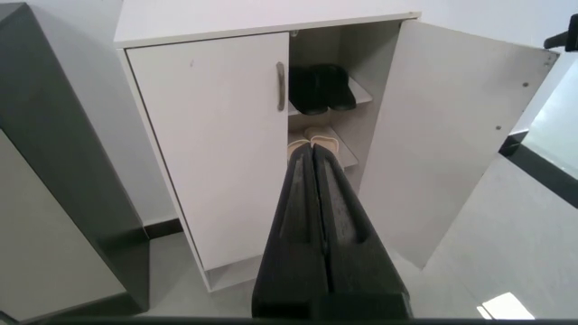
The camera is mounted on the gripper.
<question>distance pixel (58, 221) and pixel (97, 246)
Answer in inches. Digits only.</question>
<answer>4.9</answer>
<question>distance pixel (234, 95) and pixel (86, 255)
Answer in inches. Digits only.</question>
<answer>21.1</answer>
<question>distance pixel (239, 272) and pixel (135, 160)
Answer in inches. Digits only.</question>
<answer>19.9</answer>
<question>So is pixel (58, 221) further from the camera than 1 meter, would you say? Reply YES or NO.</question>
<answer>NO</answer>
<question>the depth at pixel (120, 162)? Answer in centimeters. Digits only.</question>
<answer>93.3</answer>
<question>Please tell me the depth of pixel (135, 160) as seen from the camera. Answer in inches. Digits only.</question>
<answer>36.8</answer>
